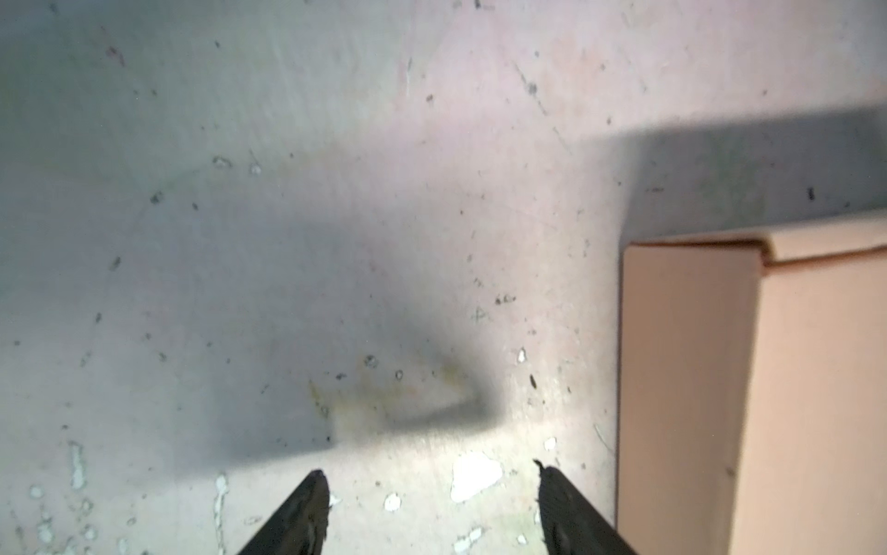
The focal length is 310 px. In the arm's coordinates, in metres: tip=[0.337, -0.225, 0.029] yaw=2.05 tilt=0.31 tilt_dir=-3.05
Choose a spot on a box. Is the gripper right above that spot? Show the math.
Box: pixel (783, 328)
Going straight down, the gripper lands at: (428, 438)
Error right in the image ≈ 0.073 m
Error up in the image ≈ 0.049 m
Image right, in the arm's axes = (cos(yaw), sin(yaw)) = (cos(2.05), sin(2.05)) = (-0.461, 0.887)
Image up, in the arm's axes = (-sin(yaw), cos(yaw)) = (-0.887, -0.461)
Move = error right × image right + error up × image up = 0.073 × (-0.461, 0.887) + 0.049 × (-0.887, -0.461) = (-0.077, 0.042) m
New position = tip + move = (0.337, -0.225) + (-0.077, 0.042) = (0.260, -0.183) m
Distance to move = √((-0.077)² + 0.042²) = 0.088 m
Lined up (within 0.02 m)? 0.088 ≥ 0.02, so no
